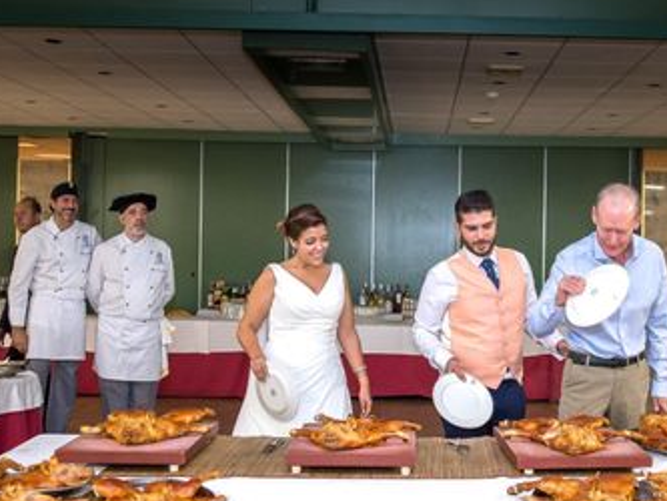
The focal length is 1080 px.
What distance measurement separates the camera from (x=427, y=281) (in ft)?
12.6

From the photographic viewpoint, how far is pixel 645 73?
7.60 metres

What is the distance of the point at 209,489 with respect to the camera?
8.22 ft

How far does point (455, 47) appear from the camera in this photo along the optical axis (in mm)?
6907

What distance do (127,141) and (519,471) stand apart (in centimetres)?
1037

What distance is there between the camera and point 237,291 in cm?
1168

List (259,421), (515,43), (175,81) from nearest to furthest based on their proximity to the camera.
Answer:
(259,421) < (515,43) < (175,81)

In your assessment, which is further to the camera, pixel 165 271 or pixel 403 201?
pixel 403 201

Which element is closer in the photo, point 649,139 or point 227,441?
point 227,441

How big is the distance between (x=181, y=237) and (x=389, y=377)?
13.2ft

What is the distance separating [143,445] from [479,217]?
57.7 inches

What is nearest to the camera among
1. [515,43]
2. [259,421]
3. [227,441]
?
[227,441]

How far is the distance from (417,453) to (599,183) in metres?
9.98

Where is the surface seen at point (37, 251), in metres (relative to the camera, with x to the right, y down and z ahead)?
(-1.49, 0.01, 5.50)

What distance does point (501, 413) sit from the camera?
3.85 metres

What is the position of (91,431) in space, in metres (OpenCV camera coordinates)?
(-0.65, 0.49, 2.92)

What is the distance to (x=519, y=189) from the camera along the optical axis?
40.8 feet

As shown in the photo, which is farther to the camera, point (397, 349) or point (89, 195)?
point (89, 195)

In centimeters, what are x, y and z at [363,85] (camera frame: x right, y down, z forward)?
(19, -104, 691)

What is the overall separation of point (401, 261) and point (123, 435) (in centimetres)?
981

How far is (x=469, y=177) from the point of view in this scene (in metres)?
12.5

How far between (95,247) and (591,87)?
4347 millimetres

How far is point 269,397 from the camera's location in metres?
3.61
